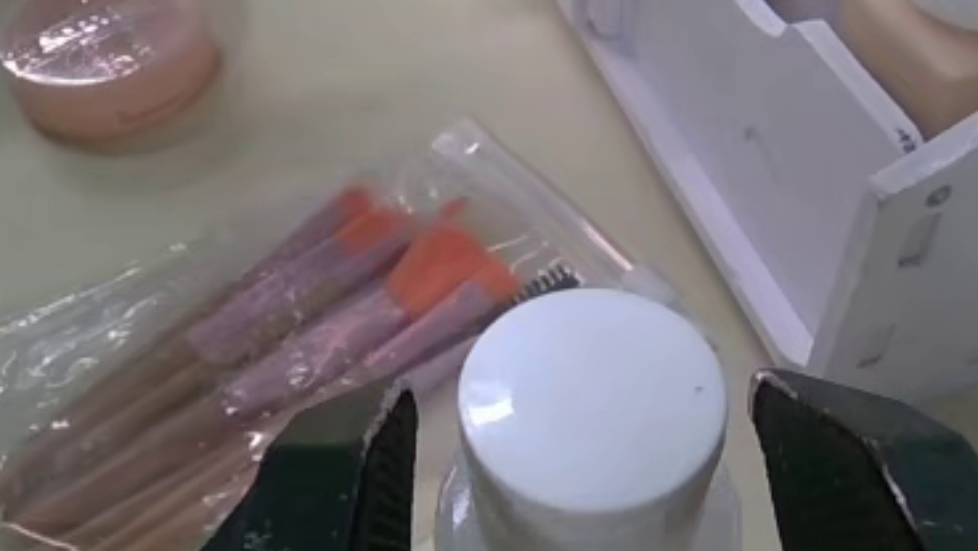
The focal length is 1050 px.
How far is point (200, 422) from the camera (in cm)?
20.0
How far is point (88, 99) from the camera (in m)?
0.26
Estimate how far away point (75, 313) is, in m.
0.23
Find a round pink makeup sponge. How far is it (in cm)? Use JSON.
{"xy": [109, 51], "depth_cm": 26.3}
